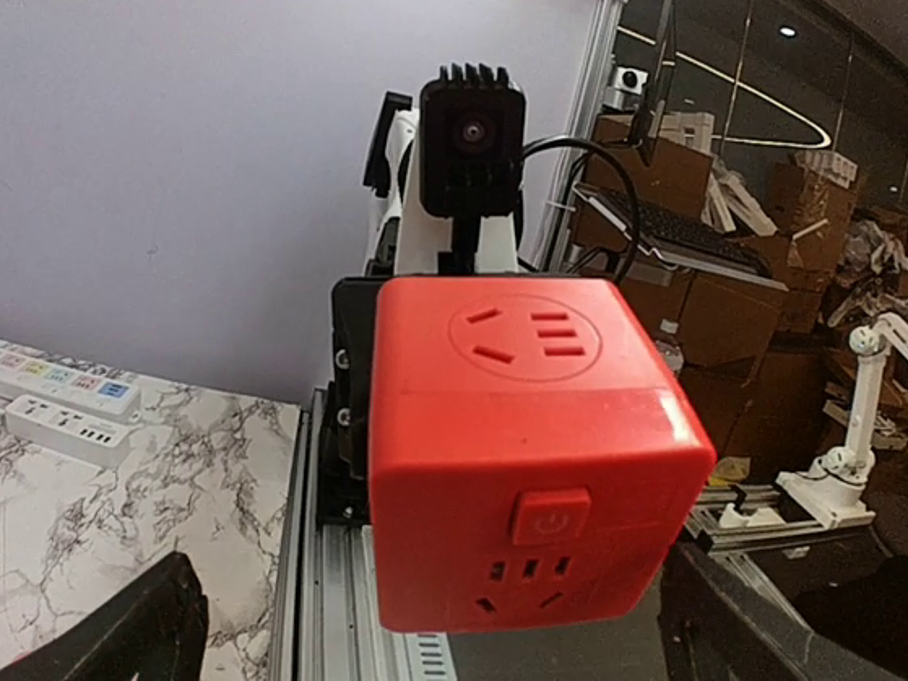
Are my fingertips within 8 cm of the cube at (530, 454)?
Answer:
yes
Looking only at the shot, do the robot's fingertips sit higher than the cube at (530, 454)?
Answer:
no
